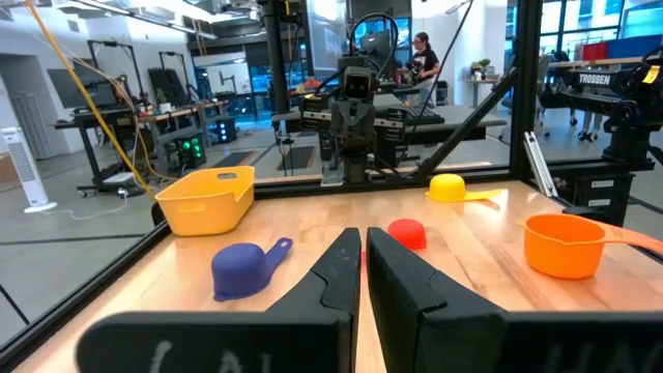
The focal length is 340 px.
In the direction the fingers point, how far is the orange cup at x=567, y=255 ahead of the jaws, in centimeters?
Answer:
The orange cup at x=567, y=255 is 23.3 cm ahead.
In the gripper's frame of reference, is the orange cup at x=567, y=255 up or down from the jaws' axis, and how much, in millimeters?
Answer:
The up/down move of the end effector in its own frame that lines it up with the orange cup at x=567, y=255 is 143 mm down.
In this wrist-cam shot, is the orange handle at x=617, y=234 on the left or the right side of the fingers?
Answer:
Right!
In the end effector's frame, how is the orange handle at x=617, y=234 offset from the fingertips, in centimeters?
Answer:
The TCP reaches the orange handle at x=617, y=234 after a tool-frame translation of 31.1 cm to the right, 12.1 cm down and 24.2 cm forward.
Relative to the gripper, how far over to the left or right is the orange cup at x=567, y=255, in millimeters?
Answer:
For the orange cup at x=567, y=255: 253 mm to the right.
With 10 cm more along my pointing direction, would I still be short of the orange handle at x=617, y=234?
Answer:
Yep.
